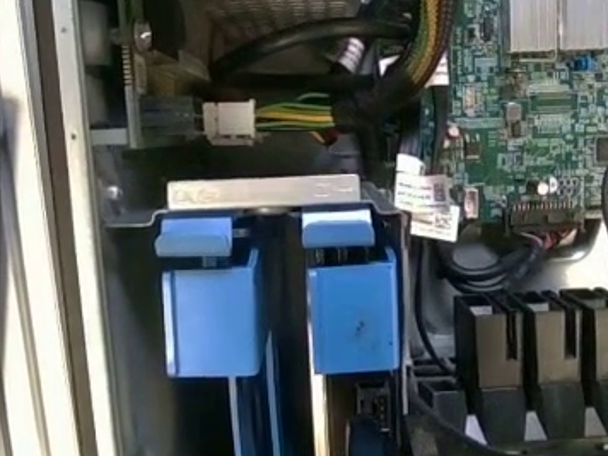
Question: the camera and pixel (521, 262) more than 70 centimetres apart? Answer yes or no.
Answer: no

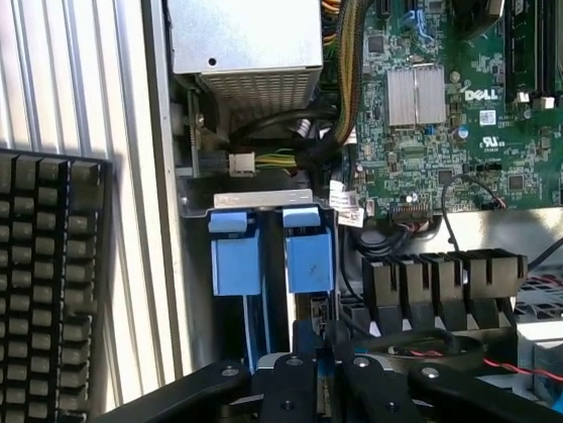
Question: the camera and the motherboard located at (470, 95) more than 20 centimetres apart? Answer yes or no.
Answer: yes

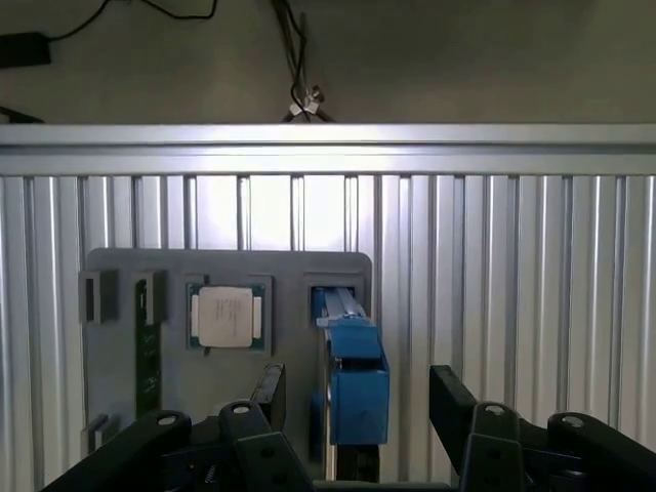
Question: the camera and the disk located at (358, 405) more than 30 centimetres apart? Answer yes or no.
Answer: no

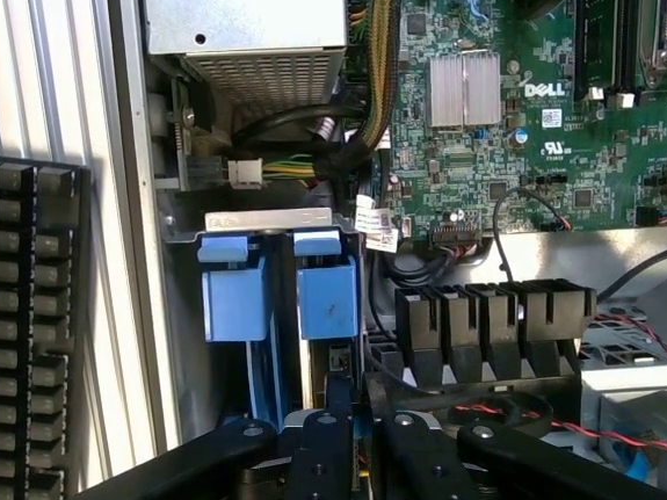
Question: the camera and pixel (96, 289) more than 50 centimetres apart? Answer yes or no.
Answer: no

